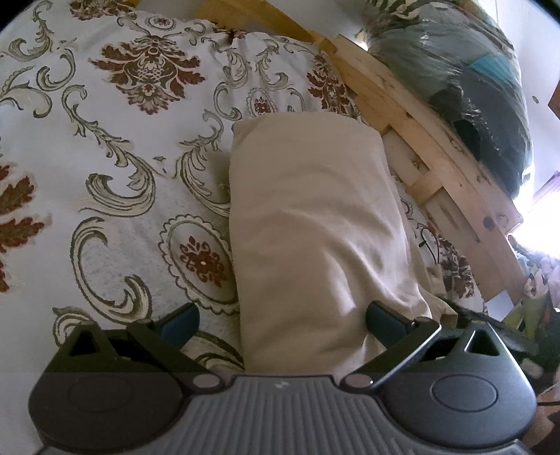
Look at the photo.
1. Compare the spot at pixel [100, 324] with the spot at pixel [126, 372]: which one is closer to the camera?
spot at pixel [126, 372]
2. the depth at the spot at pixel [118, 295], in cm?
12.1
3. Checking: how far is the spot at pixel [126, 372] from the spot at pixel [442, 177], in cm?
58.7
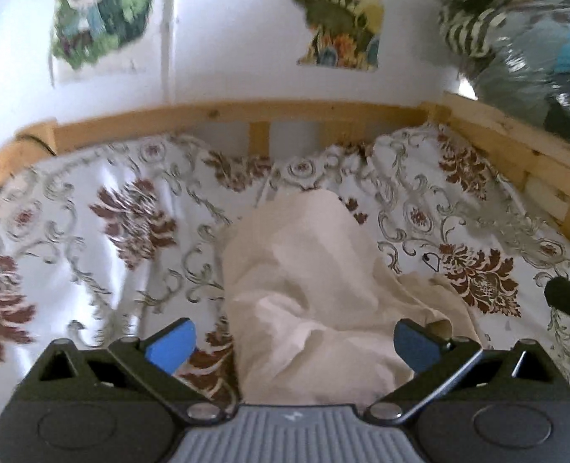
4. Compare the spot at pixel [290, 338] with the spot at pixel [277, 60]: which one is closer to the camera?
spot at pixel [290, 338]
5. the depth at the spot at pixel [269, 232], in cm?
36.0
6. Checking: how far is the spot at pixel [298, 153] from the spot at pixel [506, 178], in cm?
52.6
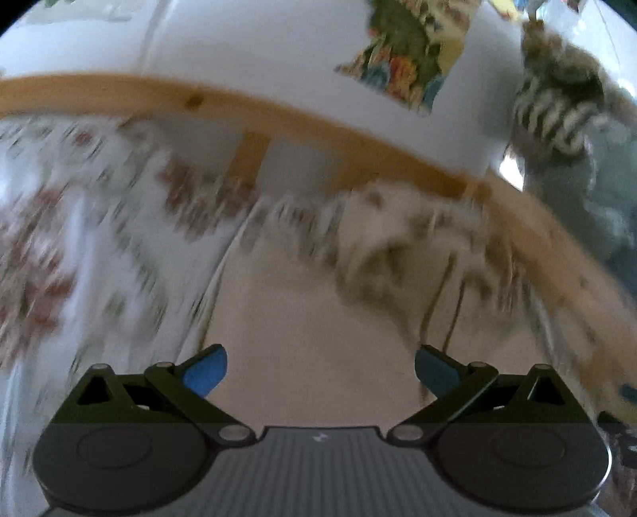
7. Compare the spot at pixel [368, 245] with the spot at pixel [110, 320]: which one is closer to the camera?
spot at pixel [110, 320]
8. the depth at the spot at pixel [172, 268], in cm?
29.2
9. Checking: how far is the spot at pixel [110, 320] from the spot at pixel [172, 268], in cm?
9.5
